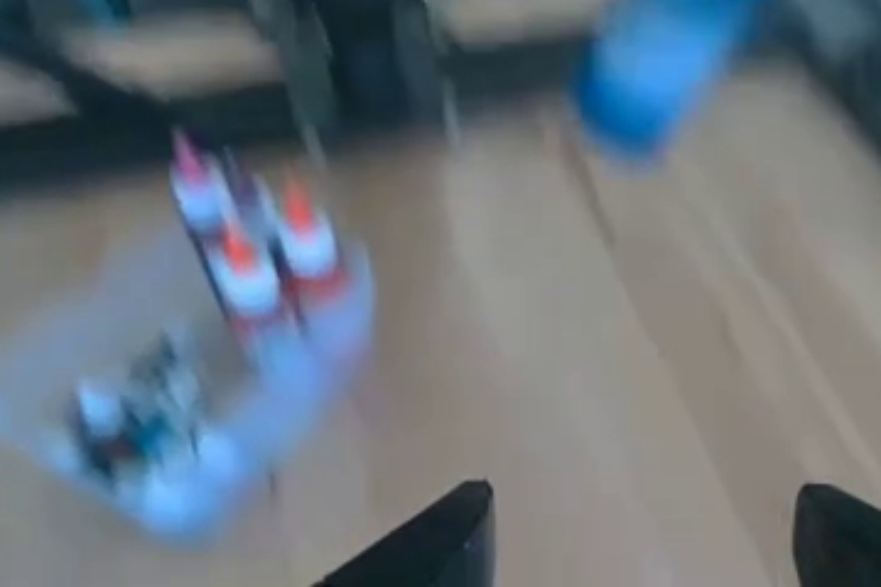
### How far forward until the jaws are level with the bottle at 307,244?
32.5 cm.

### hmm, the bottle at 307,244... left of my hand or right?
Left.

